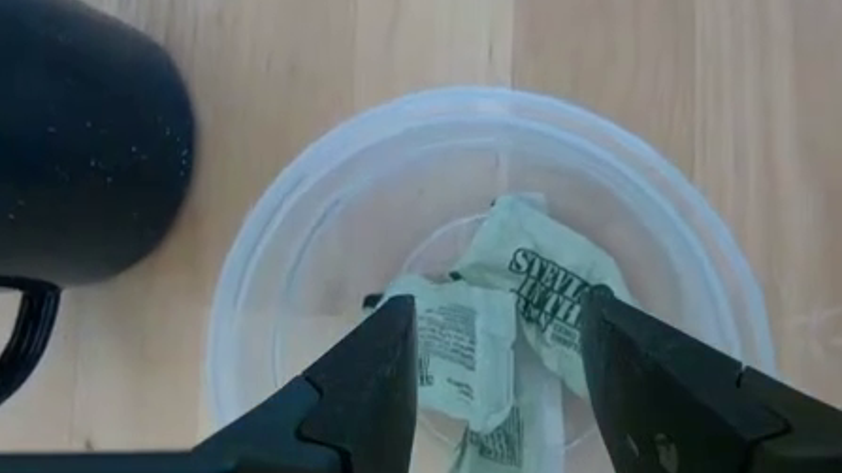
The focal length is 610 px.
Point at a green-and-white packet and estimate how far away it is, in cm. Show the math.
Pixel: (532, 259)
Edge pixels: (520, 321), (592, 244)
Span in pixels = √((592 − 520)² + (321 − 244)²) = 105 px
Actual span ≈ 2.7 cm
Depth = focal length × actual span / span in pixels = 610 × 2.7 / 105 = 15.7 cm
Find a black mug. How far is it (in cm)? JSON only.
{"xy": [12, 117], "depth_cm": 13.0}
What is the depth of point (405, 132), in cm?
12.1
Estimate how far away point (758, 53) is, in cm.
15.2
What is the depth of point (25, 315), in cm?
18.2
